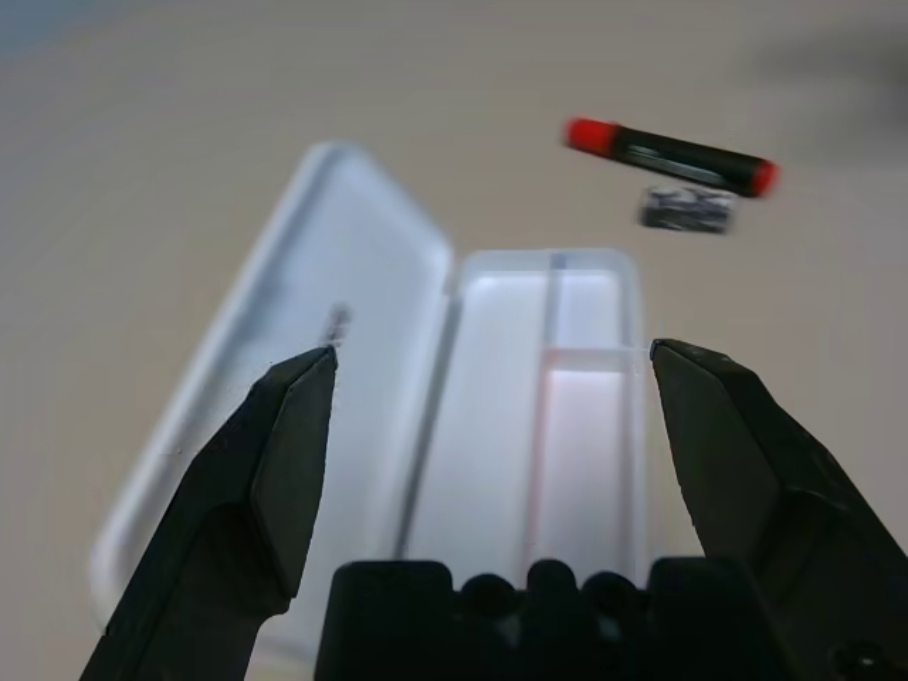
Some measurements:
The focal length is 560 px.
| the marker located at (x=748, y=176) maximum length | 12.0 cm. |
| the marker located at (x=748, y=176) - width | 1.9 cm. |
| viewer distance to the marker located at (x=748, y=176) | 28.9 cm. |
